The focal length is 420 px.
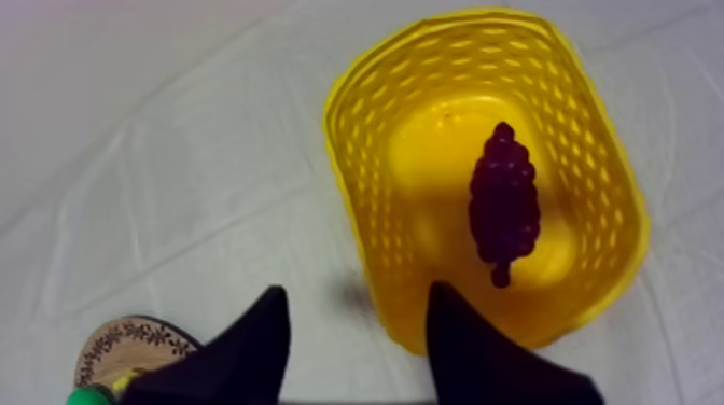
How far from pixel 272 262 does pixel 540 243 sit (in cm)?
23.8

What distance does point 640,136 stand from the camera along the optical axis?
0.32 meters

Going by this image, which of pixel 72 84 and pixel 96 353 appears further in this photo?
pixel 96 353

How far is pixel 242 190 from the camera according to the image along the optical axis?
1.308ft

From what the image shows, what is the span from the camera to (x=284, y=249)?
37.8cm

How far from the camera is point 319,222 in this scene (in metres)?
0.37

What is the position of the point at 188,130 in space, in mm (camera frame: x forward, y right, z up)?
(429, -207, 81)

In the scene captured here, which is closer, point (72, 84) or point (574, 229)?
point (574, 229)

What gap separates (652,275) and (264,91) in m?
0.41

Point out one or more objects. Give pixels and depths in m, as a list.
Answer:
- yellow basket (366,162): 0.321 m

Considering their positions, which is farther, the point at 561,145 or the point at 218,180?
the point at 218,180

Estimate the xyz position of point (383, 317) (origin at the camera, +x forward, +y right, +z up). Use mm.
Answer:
(239, 5, -66)

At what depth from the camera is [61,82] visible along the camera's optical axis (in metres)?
0.36

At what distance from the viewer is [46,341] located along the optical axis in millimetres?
444

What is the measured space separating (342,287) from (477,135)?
0.18 metres

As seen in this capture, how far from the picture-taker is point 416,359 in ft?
1.09

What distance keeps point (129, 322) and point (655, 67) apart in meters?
0.61

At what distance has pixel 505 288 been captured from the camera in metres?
0.32
